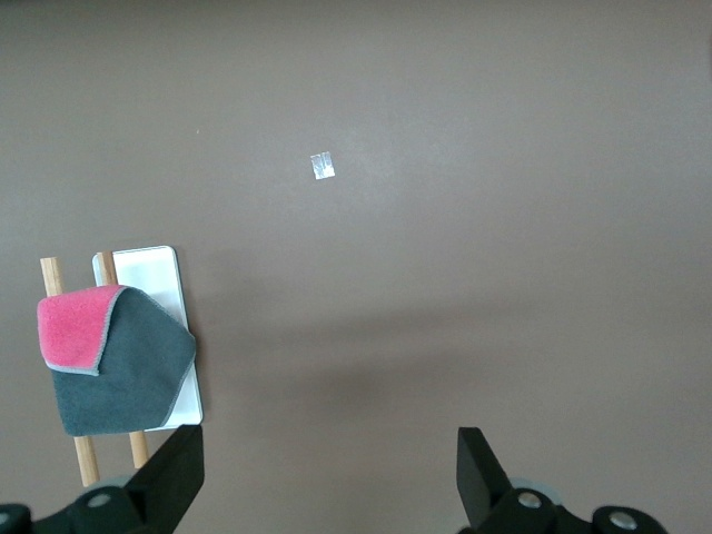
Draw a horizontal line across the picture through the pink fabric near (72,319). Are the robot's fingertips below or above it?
below
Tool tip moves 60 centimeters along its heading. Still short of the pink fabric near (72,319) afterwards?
no
